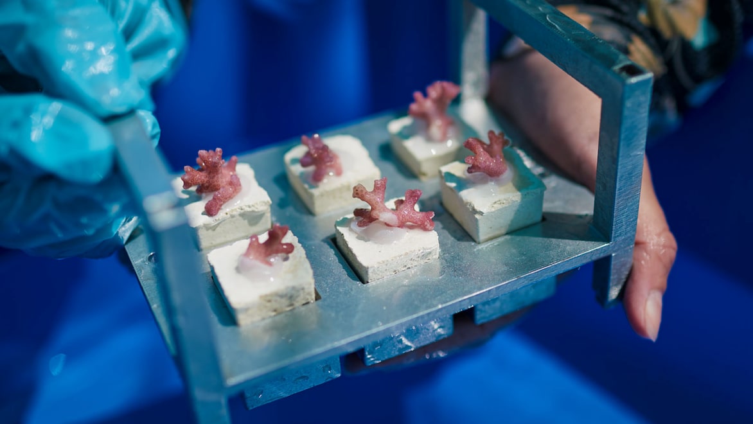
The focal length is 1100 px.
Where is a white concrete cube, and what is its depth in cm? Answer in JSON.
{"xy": [263, 285], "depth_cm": 43.4}
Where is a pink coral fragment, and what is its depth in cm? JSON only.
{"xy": [389, 214], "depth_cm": 45.1}
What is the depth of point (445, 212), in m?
0.49
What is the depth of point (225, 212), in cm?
47.0
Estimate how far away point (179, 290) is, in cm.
38.4
